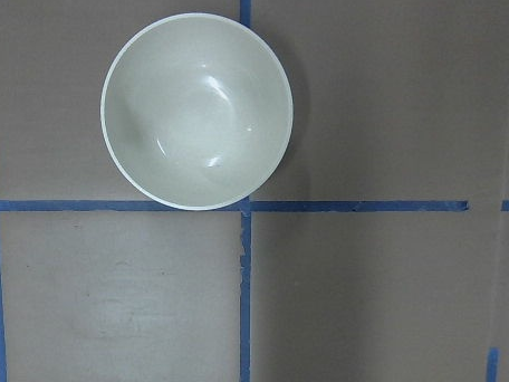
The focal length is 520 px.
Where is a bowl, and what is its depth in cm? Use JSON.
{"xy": [197, 110], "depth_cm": 47.1}
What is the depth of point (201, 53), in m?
0.442
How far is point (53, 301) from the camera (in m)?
0.501
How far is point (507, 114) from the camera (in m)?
0.466
